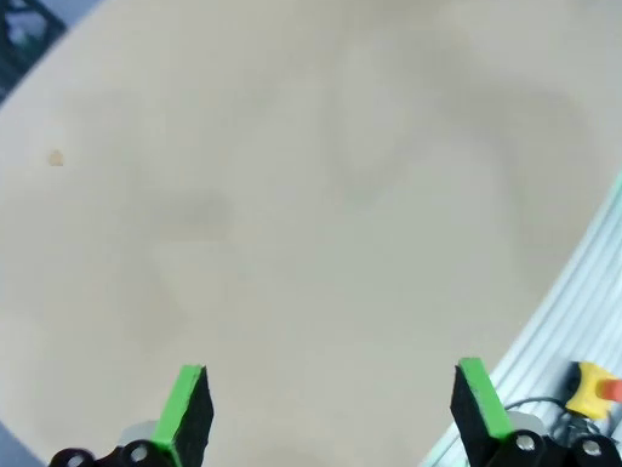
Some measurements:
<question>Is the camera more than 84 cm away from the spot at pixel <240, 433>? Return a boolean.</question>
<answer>False</answer>
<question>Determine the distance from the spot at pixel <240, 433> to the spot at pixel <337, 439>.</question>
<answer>9.7 cm</answer>
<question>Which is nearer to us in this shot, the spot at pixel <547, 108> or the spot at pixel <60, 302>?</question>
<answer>The spot at pixel <60, 302> is closer.</answer>
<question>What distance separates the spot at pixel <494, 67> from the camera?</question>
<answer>45.9 cm, roughly.</answer>
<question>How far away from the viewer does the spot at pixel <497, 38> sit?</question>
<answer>Depth: 46.2 cm.</answer>
